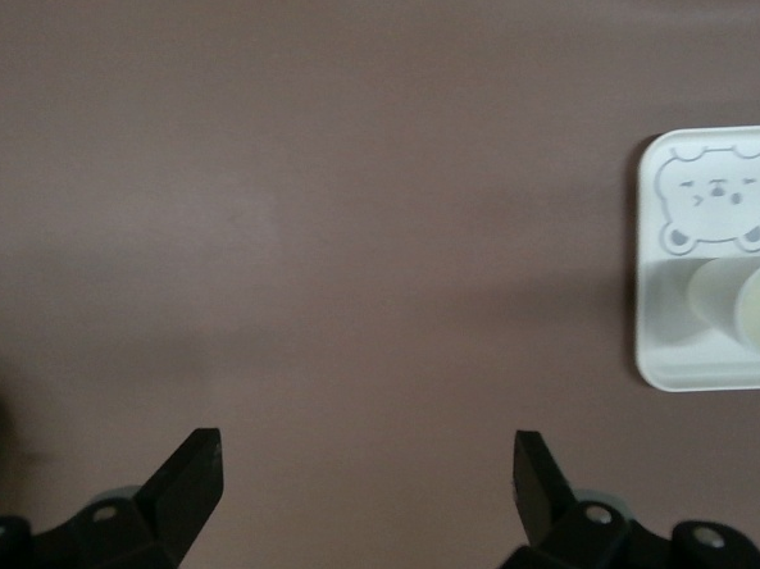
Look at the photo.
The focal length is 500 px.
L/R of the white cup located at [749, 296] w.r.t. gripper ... right
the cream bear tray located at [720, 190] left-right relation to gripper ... right
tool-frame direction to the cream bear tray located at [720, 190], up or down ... up
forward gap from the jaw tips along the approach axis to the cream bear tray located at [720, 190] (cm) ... 26
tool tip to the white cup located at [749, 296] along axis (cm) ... 18
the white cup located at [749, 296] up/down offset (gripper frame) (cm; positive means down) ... -3
